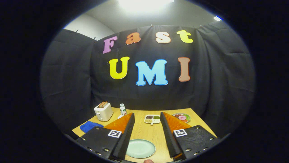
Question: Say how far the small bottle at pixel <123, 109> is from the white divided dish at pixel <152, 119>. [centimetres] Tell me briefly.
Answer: Roughly 31.0 cm.

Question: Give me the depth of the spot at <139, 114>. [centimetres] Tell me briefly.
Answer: Maybe 79.9 cm.

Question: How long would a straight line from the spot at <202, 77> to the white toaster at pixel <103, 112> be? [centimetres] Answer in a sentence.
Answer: I get 120.9 cm.

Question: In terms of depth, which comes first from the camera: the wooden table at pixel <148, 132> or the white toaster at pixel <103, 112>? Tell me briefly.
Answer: Closer: the wooden table

